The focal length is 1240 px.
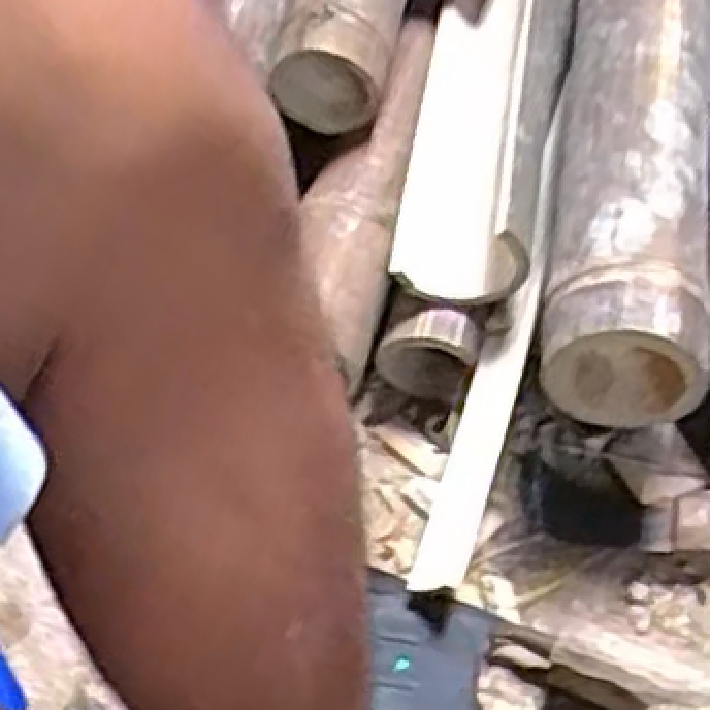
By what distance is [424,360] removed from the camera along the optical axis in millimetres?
698

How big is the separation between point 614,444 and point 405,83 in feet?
0.93

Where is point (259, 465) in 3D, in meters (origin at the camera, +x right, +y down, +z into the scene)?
(-0.027, 0.032, 0.363)

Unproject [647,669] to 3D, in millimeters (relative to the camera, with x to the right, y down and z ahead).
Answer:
(141, 152, 587)

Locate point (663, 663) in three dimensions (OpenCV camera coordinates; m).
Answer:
(0.150, 0.150, 0.590)

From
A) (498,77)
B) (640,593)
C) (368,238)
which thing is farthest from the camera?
(498,77)

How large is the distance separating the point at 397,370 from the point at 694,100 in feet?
0.74

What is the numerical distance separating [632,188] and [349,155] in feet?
0.65

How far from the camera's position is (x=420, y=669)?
59.6 cm

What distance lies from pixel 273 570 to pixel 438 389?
0.34 m

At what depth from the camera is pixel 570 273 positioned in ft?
2.02

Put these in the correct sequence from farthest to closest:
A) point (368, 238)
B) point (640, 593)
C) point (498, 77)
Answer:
1. point (498, 77)
2. point (368, 238)
3. point (640, 593)

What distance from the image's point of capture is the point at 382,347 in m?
0.70

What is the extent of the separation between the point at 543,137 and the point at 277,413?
1.347ft

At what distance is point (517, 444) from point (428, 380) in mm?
67

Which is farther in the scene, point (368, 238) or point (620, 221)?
point (368, 238)

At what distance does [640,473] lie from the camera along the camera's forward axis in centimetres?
69.5

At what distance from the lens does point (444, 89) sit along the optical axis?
86.1 cm

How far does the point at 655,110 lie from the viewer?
2.183 ft

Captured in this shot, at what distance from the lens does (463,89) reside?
33.47 inches

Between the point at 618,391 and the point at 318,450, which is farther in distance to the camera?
the point at 618,391

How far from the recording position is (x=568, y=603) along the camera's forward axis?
25.95 inches

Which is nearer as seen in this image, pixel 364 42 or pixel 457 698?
pixel 457 698
